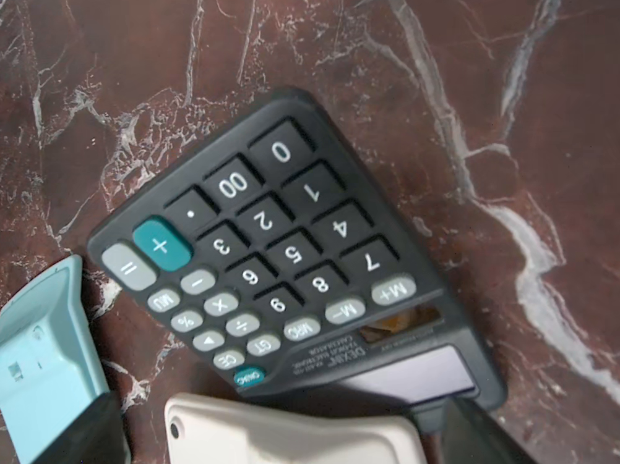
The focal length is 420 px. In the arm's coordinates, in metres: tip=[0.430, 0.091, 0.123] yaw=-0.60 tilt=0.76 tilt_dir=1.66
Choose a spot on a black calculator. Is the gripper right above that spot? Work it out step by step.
Black calculator: pixel (261, 248)
Going straight down, the gripper lands at: (397, 332)
Offset right in the image ~ -0.040 m
Offset up in the image ~ 0.033 m
Image right, in the arm's axes = (cos(yaw), sin(yaw)) = (cos(-0.60), sin(-0.60)) = (0.825, -0.565)
Image up, in the arm's axes = (-sin(yaw), cos(yaw)) = (0.565, 0.825)
Move = offset right * image right + offset up * image up = -0.040 * (0.825, -0.565) + 0.033 * (0.565, 0.825) = (-0.014, 0.050) m
New position = tip + move = (0.430, 0.091) + (-0.014, 0.050) = (0.416, 0.141) m
Length of the move = sqrt((-0.014)**2 + 0.050**2) = 0.052 m
Lined up (within 0.02 m)? 0.052 >= 0.02, so no
